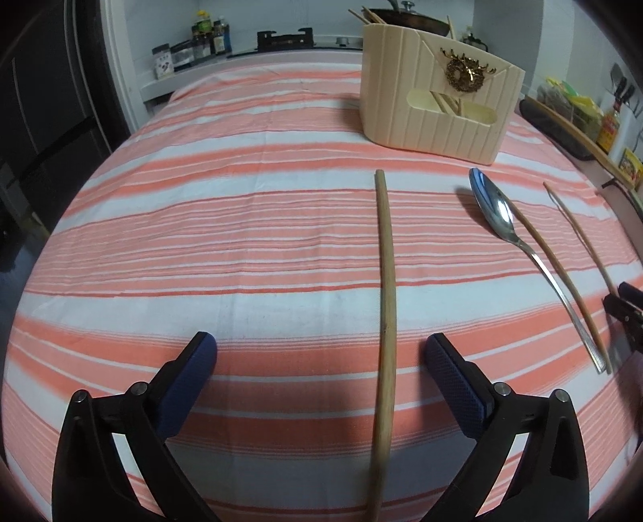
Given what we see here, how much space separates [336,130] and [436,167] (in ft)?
0.362

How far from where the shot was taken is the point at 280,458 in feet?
0.256

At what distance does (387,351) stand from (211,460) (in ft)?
0.312

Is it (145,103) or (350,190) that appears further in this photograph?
(145,103)

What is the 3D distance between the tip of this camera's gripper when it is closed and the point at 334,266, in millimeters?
35

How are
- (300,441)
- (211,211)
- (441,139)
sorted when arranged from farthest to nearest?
(441,139)
(211,211)
(300,441)

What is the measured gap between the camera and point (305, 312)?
4.69 inches

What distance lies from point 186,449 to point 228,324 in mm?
67

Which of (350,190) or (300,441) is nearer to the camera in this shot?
(300,441)

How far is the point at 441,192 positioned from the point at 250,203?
14.7 cm

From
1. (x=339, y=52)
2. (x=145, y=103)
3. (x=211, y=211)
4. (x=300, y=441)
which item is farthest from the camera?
(x=145, y=103)

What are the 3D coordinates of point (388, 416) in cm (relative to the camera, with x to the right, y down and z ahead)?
(2.9, 6.4, 8.8)

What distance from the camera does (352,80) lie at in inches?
15.44

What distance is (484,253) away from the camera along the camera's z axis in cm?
14.0

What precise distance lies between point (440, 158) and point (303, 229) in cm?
16.6

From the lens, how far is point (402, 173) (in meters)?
0.188

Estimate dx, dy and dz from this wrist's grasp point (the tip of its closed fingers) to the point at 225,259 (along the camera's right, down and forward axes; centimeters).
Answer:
(-5.5, -3.8, 0.7)

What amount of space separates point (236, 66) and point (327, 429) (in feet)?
2.231

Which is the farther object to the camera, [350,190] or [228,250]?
[350,190]

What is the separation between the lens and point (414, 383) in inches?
3.82

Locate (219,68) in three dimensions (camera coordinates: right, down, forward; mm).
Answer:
(-245, -484, 429)

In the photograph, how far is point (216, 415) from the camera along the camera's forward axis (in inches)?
3.46

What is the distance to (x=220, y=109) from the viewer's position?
303 millimetres

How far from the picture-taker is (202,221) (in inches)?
6.19

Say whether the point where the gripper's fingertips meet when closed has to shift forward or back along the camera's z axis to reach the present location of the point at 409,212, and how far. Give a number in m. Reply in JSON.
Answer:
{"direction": "forward", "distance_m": 0.030}

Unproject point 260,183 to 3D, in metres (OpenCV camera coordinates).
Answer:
(-0.045, -0.063, 0.179)

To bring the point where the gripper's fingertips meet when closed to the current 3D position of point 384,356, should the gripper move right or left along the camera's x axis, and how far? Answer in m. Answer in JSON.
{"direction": "right", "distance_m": 0.030}
